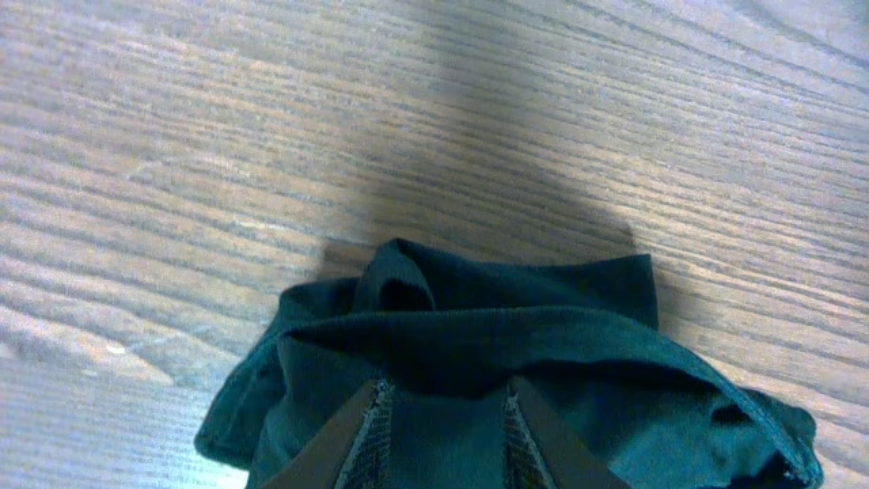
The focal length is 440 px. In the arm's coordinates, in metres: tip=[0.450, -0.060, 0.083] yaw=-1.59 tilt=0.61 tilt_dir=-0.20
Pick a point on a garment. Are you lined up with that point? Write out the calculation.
Garment: at (634, 401)
Spot straight below the gripper: (408, 356)
Gap right in the image ≈ 0.065 m
Gap up in the image ≈ -0.008 m
Image right, in the arm's axes = (cos(yaw), sin(yaw)) = (cos(-1.59), sin(-1.59)) = (-0.019, -1.000)
Image up, in the arm's axes = (-sin(yaw), cos(yaw)) = (1.000, -0.019)
Move = gap right · image right + gap up · image up = 0.065 · (-0.019, -1.000) + (-0.008) · (1.000, -0.019) = (-0.009, -0.065) m
Goal = tip + move = (0.450, -0.060) + (-0.009, -0.065) = (0.441, -0.125) m
Length of the move = √((-0.009)² + (-0.065)²) = 0.066 m
Lined up (within 0.02 m)? 0.066 ≥ 0.02, so no
